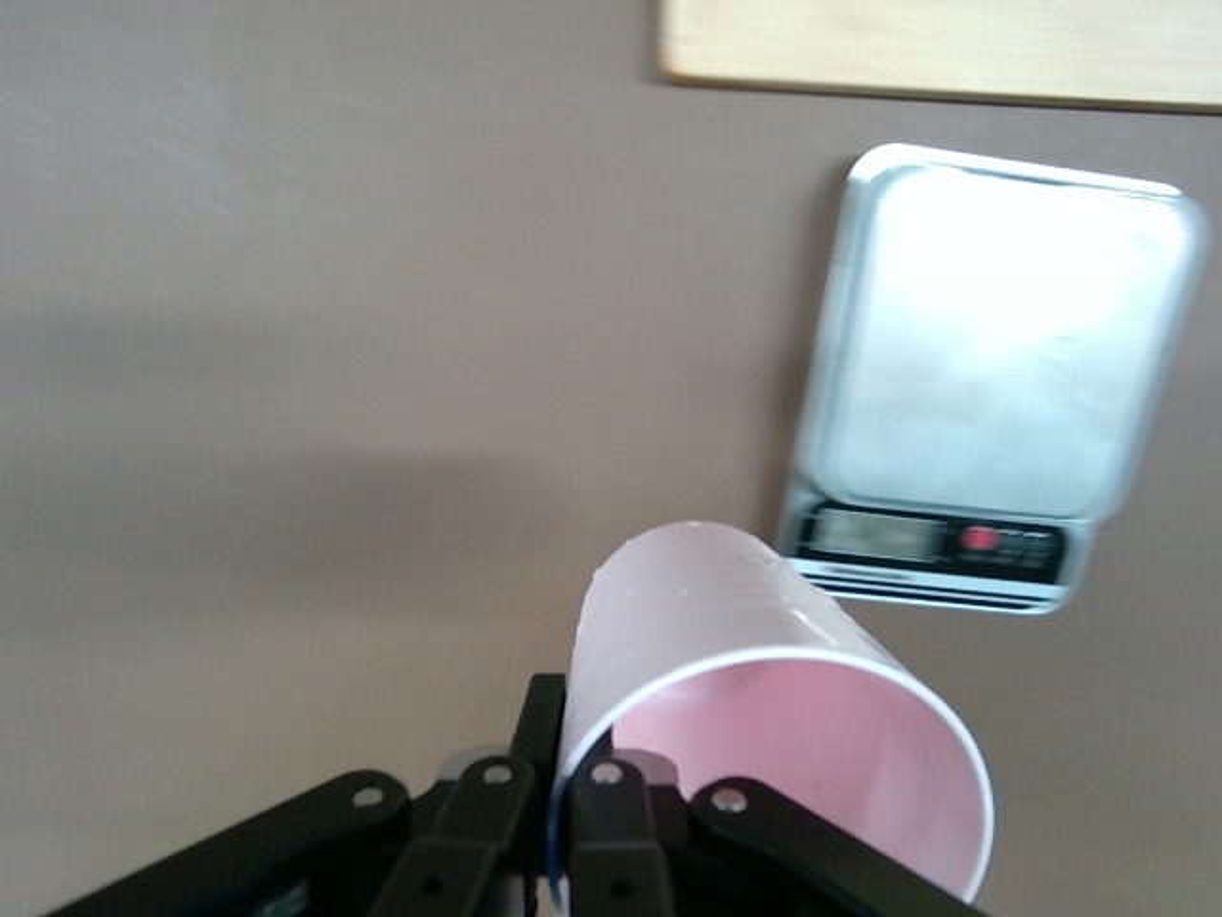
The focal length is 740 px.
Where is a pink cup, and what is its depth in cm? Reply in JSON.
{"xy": [715, 663], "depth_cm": 12.0}
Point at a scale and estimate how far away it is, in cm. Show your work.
Location: (1007, 297)
Opposite edges: (949, 605), (1035, 164)
Apparent size = sqrt((1035 - 949)^2 + (605 - 164)^2) = 449 px
True size ≈ 20.1 cm
Depth = focal length * true size / apparent size = 740 * 20.1 / 449 = 33.1 cm
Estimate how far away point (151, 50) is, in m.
0.304
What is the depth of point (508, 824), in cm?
10.8
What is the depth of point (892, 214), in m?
0.295
